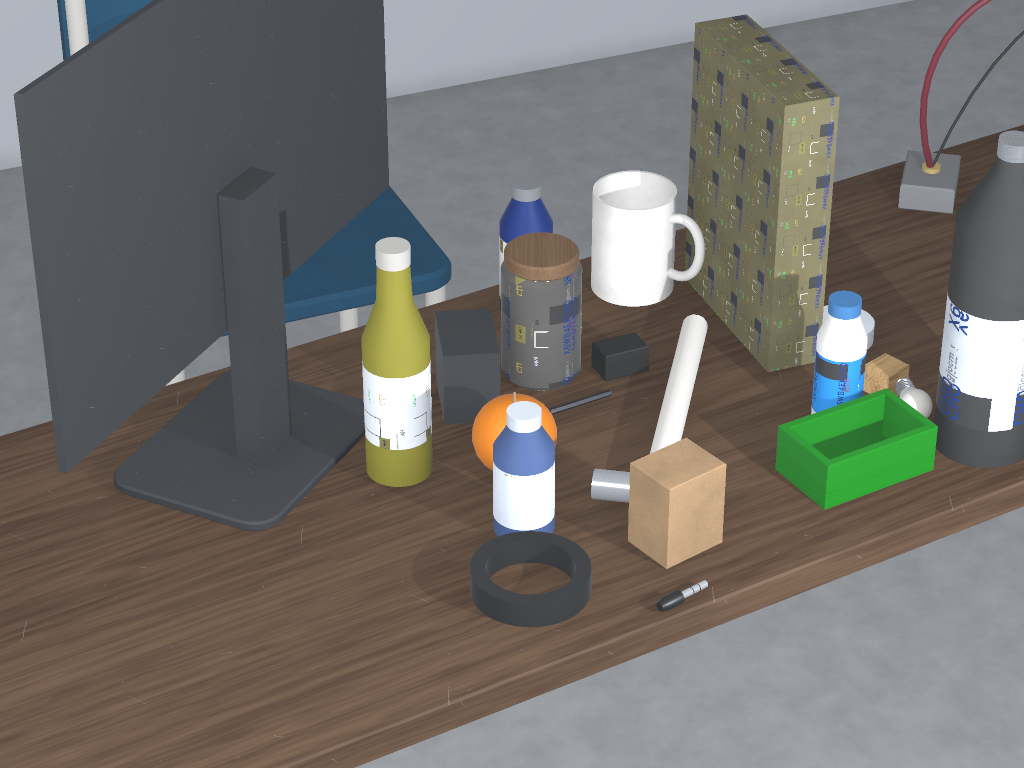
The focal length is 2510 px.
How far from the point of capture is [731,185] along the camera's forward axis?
240.0cm

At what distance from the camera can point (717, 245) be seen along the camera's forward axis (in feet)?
8.074

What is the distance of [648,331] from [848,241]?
0.927ft

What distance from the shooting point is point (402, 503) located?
2.225 m

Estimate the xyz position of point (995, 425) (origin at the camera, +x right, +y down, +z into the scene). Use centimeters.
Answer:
(43.3, 3.7, 224.5)

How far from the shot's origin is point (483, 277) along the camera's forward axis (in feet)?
14.291

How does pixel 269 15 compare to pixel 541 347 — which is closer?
pixel 269 15

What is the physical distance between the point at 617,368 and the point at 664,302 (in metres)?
0.154

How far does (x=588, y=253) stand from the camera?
4427 millimetres

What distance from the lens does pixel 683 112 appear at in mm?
4895

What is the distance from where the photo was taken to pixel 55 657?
204.2cm

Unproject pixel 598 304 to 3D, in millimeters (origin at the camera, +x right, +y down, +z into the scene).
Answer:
(87, -80, 2515)

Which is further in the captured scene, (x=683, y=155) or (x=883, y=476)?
(x=683, y=155)

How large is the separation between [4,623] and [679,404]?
647 millimetres

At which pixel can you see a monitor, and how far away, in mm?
(201, 235), 2116 mm

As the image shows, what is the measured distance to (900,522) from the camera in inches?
86.60

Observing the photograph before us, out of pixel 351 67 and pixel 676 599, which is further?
pixel 351 67

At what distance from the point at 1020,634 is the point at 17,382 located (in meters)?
1.653
